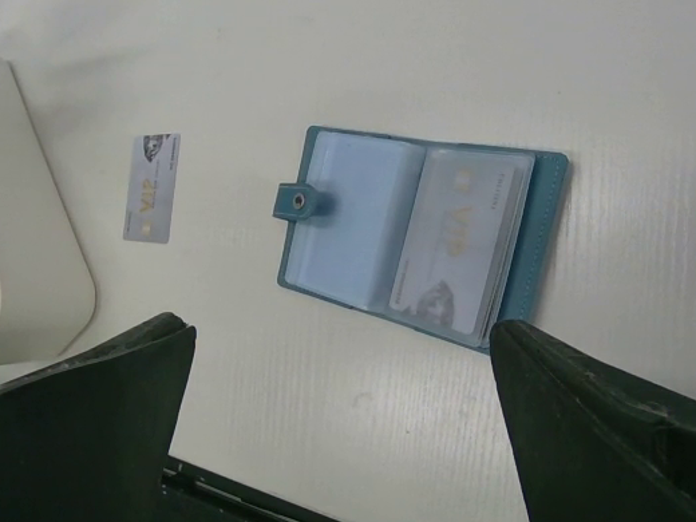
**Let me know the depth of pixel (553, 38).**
264 mm

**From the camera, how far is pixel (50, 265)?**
407 mm

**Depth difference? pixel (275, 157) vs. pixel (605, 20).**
97 mm

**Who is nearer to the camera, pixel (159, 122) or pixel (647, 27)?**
pixel (647, 27)

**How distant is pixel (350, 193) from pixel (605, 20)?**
155 mm

